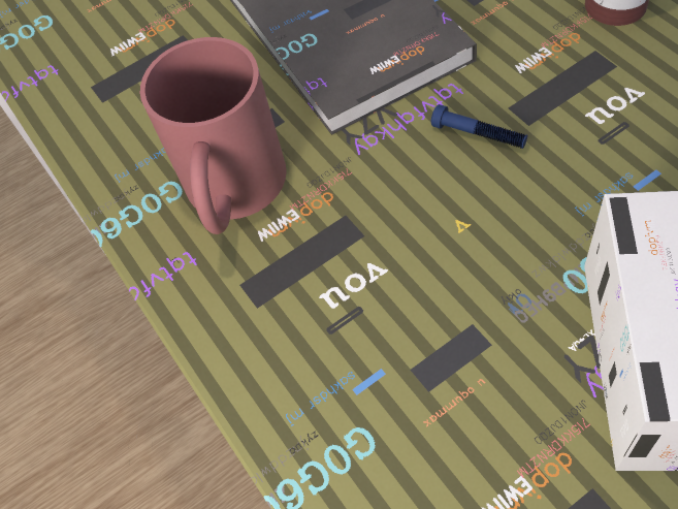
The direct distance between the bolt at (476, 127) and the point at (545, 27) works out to 11.5 cm.
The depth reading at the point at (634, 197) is 41.1 cm.
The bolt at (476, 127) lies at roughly 53.1 cm from the camera.
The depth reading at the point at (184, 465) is 122.9 cm.
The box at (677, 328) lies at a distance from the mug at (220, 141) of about 26.3 cm.
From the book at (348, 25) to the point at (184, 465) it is 84.3 cm.
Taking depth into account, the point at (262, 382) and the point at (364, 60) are 24.1 cm apart.
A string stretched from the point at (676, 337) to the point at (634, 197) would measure 7.9 cm.
